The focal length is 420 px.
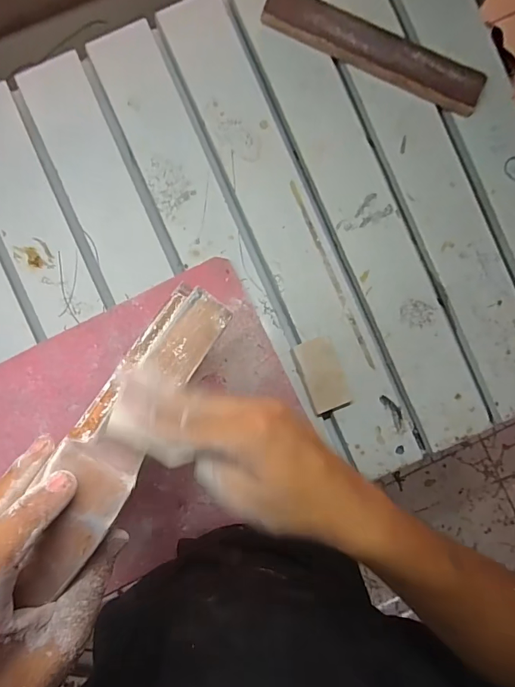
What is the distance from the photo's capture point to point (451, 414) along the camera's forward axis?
60.7 cm

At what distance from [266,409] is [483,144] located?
1.980 feet

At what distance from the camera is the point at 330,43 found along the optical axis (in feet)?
2.188

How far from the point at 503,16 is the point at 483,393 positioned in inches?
61.82

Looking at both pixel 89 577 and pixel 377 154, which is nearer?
pixel 89 577

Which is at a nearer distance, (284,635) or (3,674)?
(3,674)

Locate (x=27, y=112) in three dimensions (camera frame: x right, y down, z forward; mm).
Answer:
(-315, -295, 608)

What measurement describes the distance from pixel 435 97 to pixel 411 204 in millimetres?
139

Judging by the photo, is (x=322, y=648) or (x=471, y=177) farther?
(x=471, y=177)

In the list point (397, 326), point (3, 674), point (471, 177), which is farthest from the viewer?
point (471, 177)

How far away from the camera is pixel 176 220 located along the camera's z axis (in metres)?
0.608

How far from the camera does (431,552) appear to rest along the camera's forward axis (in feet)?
0.842

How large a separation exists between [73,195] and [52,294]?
13.7cm

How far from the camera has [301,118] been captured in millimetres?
666

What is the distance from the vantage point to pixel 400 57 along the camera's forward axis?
675 millimetres

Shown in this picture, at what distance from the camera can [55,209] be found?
588 millimetres

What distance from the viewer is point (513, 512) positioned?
138.8cm

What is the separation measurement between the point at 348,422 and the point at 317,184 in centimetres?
32.7

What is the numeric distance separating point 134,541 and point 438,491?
1154mm

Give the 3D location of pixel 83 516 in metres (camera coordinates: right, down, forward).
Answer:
(-0.084, 0.084, 0.181)

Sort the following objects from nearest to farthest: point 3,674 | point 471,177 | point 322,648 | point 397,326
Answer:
point 3,674 < point 322,648 < point 397,326 < point 471,177

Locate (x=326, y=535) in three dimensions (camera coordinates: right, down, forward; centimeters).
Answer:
(3.9, 11.4, 23.4)

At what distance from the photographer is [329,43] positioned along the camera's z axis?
66.6 centimetres
